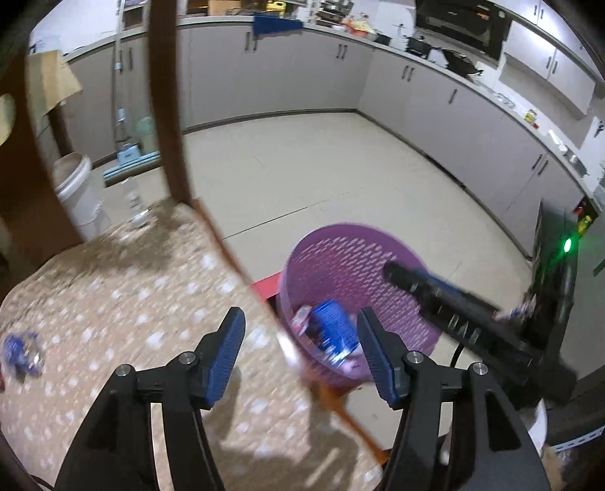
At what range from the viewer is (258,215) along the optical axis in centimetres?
88.7

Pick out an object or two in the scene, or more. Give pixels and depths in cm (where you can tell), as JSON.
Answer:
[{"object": "blurred blue carton", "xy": [333, 329], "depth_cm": 36.1}, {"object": "purple perforated basket", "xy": [340, 236], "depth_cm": 33.9}, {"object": "white bucket", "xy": [76, 189]}, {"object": "cushioned chair", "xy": [132, 302], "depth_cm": 18.8}, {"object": "crumpled blue wrapper", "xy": [21, 353]}]

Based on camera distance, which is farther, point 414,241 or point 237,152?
point 237,152

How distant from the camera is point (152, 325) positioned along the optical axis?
0.585ft

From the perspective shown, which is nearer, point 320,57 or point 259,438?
point 259,438

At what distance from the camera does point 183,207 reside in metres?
0.243

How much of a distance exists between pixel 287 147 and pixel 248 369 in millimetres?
1290

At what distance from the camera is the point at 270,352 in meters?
0.186

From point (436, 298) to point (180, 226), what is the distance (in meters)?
0.253

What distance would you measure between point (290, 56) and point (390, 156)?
1.001 m

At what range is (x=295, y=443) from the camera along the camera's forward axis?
0.442 ft

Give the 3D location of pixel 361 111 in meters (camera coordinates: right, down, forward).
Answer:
(0.579, -1.336, 1.875)

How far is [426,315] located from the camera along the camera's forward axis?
10.9cm

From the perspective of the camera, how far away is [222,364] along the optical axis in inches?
3.16

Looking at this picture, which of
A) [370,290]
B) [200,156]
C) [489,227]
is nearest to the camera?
[370,290]

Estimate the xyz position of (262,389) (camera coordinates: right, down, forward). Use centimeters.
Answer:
(-3.1, 11.3, 16.3)

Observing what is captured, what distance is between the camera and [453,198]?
51.52 inches

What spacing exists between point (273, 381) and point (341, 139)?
1596 millimetres
